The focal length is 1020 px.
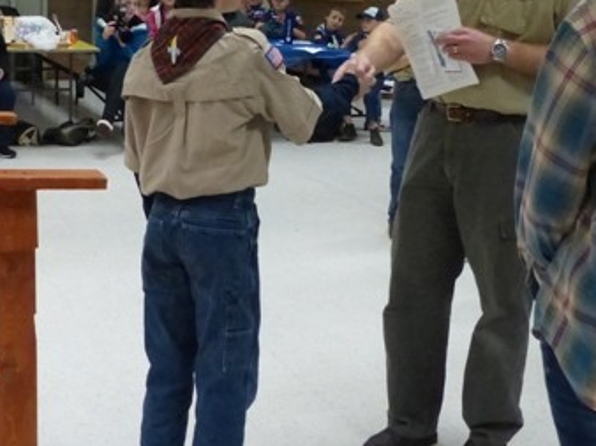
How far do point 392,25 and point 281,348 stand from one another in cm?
144

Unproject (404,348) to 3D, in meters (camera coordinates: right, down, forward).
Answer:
(0.28, 0.32, 2.73)

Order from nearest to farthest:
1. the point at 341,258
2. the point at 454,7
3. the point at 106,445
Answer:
1. the point at 454,7
2. the point at 106,445
3. the point at 341,258

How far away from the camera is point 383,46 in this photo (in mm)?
2486

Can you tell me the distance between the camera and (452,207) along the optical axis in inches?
102

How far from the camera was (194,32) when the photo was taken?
2045 mm

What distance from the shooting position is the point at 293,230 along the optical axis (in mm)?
5109

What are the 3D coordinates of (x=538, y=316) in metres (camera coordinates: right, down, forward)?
(0.38, 0.15, 1.66)

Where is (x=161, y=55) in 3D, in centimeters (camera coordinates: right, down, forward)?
(-28, -34, 206)

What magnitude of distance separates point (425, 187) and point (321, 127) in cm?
450

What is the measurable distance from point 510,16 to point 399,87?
7.32 feet

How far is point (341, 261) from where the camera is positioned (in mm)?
4607

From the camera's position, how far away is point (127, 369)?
3.29m

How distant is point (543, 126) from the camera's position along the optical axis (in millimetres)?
1514

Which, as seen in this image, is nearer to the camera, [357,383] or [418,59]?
[418,59]

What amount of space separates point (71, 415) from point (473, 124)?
141 centimetres

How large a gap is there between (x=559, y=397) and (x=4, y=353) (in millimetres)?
863

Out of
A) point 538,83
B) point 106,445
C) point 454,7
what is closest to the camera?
point 538,83

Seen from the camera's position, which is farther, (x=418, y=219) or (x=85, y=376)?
(x=85, y=376)

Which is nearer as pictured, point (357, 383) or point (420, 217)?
point (420, 217)

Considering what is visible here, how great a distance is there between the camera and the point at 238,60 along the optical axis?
203cm

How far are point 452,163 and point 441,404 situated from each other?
31.9 inches

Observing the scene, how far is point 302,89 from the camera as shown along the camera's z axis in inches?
85.4
